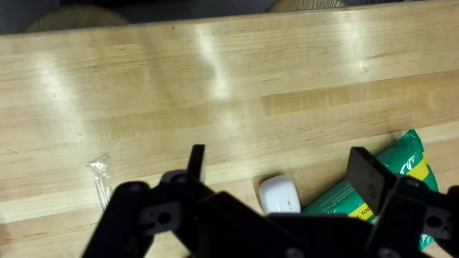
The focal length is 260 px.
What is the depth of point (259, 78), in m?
0.329
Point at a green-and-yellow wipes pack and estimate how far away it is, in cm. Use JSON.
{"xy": [403, 158], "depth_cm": 34.2}
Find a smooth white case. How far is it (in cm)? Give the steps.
Position in the image: (278, 190)
Edges: (260, 200), (296, 192)
Apparent size = sqrt((296 - 260)**2 + (200 - 192)**2) = 37 px
Actual size ~ 4.7 cm
Distance from the camera = focal length * actual size / apparent size = 260 * 4.7 / 37 = 33.0 cm
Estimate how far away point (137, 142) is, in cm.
31.4
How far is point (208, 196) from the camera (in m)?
0.097
